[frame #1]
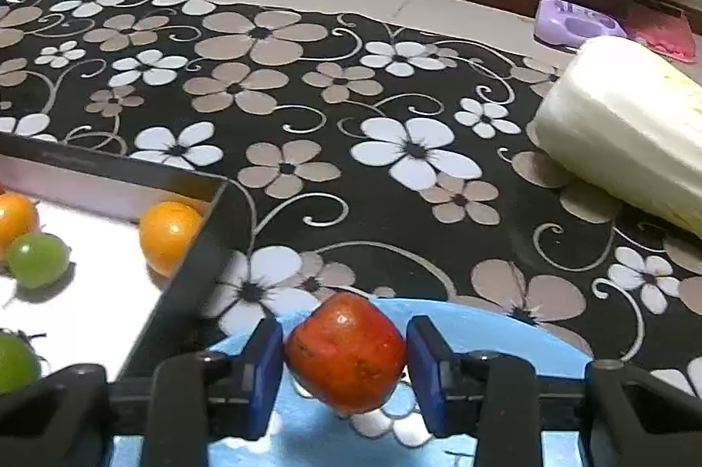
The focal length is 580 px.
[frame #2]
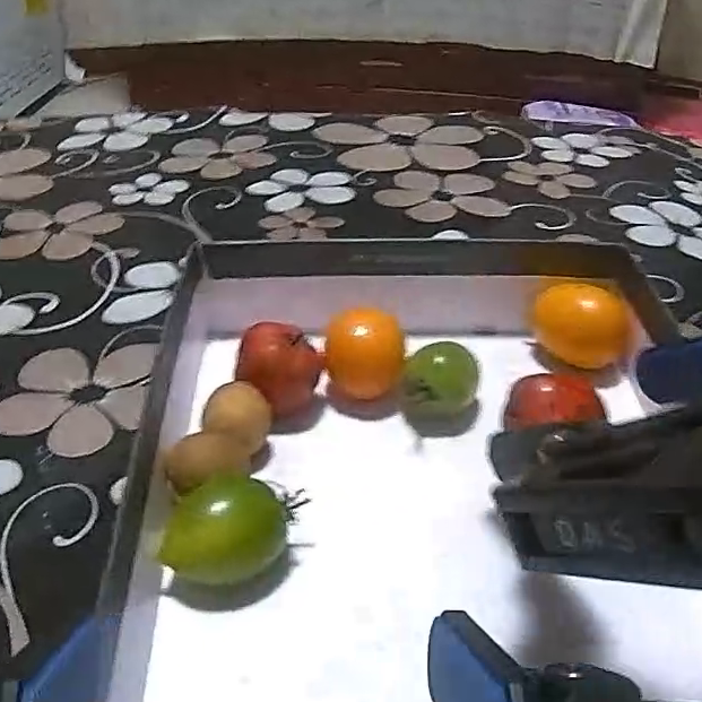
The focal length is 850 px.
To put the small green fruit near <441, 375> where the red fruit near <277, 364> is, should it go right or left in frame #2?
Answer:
Left
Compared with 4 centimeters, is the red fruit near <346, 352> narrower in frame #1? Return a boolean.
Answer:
True
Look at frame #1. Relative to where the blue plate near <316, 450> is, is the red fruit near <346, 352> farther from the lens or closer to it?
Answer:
Closer
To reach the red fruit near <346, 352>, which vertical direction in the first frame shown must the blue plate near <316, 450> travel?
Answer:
Up
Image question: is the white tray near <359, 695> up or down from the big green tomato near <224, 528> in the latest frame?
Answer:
Down
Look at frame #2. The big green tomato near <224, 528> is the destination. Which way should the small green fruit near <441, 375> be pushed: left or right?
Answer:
Left
